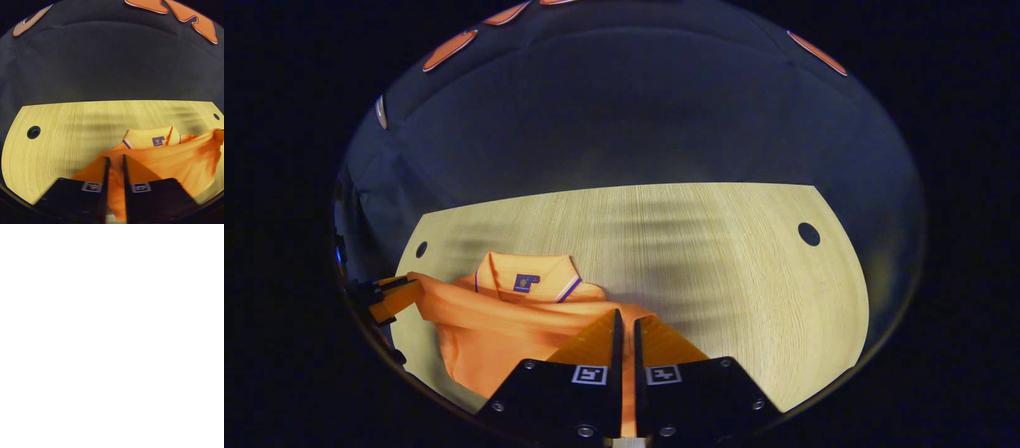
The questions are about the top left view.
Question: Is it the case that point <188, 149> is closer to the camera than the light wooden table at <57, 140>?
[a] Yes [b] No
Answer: [a]

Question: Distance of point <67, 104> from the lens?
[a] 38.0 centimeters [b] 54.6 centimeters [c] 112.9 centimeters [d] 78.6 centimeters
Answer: [a]

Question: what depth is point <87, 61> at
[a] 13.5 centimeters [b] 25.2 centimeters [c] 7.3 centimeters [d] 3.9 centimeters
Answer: [b]

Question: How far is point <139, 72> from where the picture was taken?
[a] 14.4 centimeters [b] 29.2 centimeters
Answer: [b]

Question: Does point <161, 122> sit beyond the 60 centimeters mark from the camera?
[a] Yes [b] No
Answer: [b]

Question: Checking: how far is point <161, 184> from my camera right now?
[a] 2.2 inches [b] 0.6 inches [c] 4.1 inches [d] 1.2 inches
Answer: [a]

